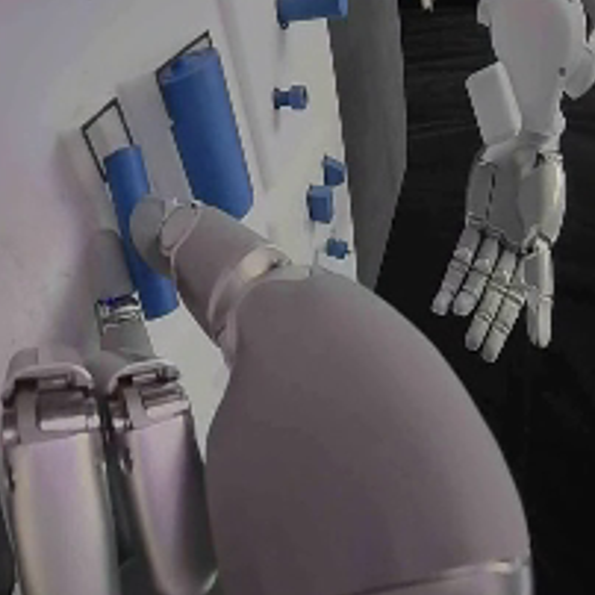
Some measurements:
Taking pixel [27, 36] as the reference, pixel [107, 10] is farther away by 2.7 centimetres.
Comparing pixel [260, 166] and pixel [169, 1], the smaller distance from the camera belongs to pixel [169, 1].
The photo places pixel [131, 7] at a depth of 13.9 centimetres.
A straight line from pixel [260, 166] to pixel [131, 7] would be 11.4 centimetres long.
